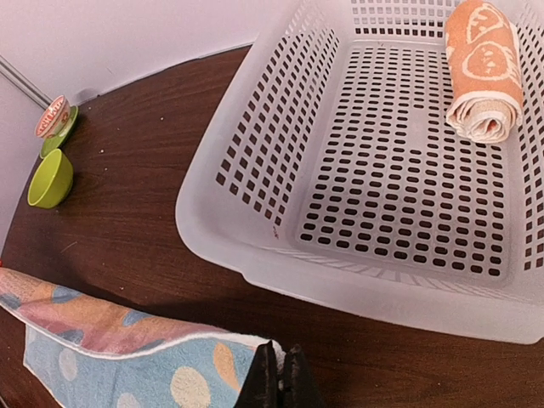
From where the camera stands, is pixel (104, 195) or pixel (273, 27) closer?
pixel (273, 27)
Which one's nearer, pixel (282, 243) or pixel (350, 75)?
pixel (282, 243)
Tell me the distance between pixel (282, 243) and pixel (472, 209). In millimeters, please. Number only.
161
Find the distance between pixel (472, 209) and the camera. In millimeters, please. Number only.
198
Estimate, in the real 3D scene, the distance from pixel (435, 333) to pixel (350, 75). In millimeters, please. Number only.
273
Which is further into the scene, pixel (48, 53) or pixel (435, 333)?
pixel (48, 53)
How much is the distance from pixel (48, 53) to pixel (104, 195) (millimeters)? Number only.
448
